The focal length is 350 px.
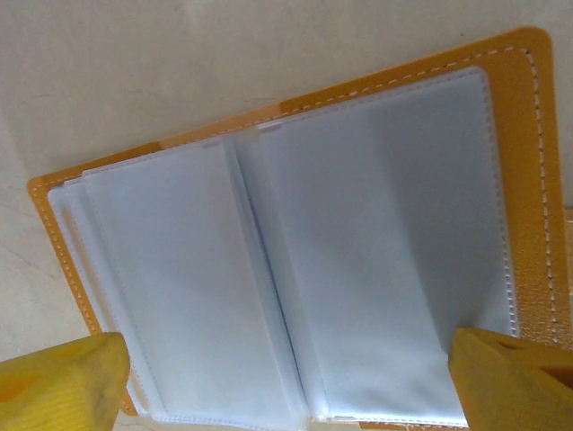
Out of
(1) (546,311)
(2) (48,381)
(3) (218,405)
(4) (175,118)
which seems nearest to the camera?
(2) (48,381)

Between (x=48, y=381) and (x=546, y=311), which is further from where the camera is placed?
(x=546, y=311)

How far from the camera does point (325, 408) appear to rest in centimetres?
11.3

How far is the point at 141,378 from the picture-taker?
0.142 m

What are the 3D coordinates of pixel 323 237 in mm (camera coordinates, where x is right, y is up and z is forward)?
(10, -6, 98)

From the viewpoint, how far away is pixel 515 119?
79 mm

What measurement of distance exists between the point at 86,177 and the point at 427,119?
110 millimetres

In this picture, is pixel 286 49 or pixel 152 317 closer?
pixel 286 49

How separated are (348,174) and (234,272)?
0.046 metres

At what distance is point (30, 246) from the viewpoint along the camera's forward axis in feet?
0.498

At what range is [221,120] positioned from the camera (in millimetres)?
104

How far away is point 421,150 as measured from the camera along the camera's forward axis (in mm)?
88

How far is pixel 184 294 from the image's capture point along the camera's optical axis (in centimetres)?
12.0

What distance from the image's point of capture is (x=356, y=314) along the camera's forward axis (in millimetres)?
100

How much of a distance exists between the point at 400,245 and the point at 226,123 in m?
0.060

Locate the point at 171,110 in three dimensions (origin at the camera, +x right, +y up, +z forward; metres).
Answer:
(-0.035, 0.033, 0.109)

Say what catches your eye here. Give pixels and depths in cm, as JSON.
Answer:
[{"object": "card holder", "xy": [358, 253], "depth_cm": 9.6}]

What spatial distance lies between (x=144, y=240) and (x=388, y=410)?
0.095 m
